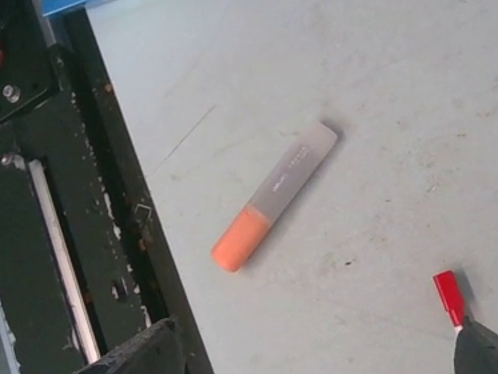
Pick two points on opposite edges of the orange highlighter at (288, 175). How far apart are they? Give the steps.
Actual size ≈ 11.8 cm
Edges: (220, 266), (326, 127)
Apparent size = √((326 − 220)² + (266 − 127)²) = 175 px
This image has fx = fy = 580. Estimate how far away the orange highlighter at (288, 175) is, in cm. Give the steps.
Distance from the camera = focal length × actual size ÷ apparent size = 580 × 11.8 ÷ 175 = 39.1 cm
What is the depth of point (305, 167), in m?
0.387
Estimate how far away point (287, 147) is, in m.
0.405
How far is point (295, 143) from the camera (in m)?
0.393
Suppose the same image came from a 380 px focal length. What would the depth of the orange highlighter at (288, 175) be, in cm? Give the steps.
Distance from the camera = focal length × actual size ÷ apparent size = 380 × 11.8 ÷ 175 = 25.6 cm
